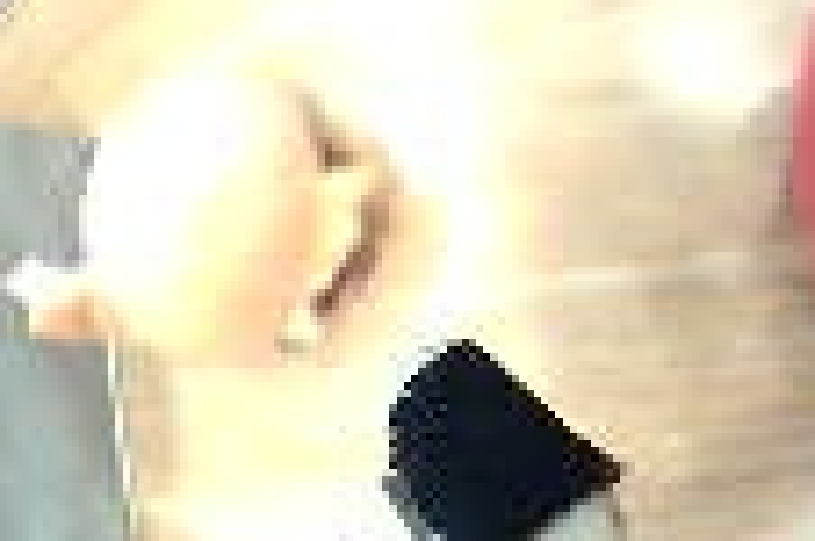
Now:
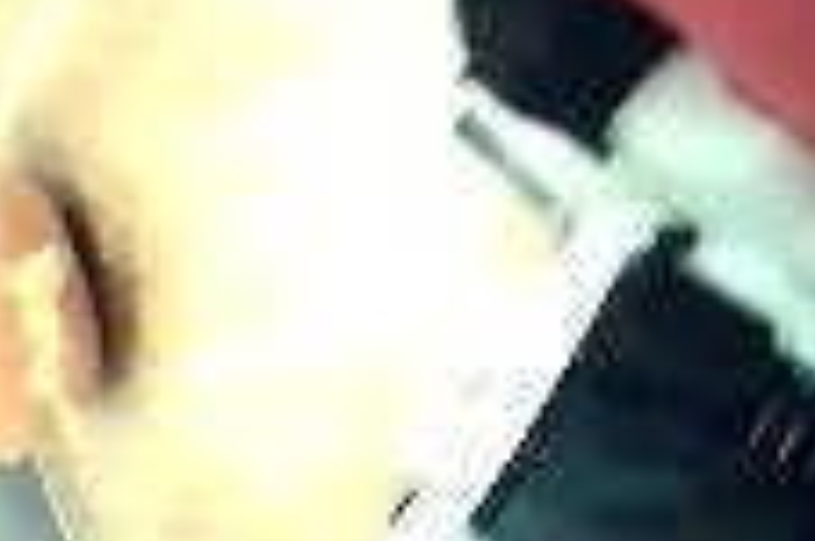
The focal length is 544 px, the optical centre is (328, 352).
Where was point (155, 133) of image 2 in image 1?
[457, 112]
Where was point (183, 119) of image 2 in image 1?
[497, 109]
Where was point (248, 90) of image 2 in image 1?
[572, 106]
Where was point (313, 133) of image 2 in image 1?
[624, 146]
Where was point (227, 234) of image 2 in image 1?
[520, 197]
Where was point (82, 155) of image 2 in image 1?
[345, 112]
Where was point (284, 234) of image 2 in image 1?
[580, 205]
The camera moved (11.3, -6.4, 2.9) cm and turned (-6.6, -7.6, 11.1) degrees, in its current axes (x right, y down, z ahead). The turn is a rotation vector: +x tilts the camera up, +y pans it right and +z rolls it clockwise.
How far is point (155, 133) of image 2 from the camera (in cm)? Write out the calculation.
Same point in image 1: (457, 112)
Lens distortion: too large to triangulate
Depth by eye ≈ 16.3 cm
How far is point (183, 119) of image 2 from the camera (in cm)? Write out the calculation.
Same point in image 1: (497, 109)
Lens distortion: too large to triangulate
Depth by eye ≈ 15.1 cm
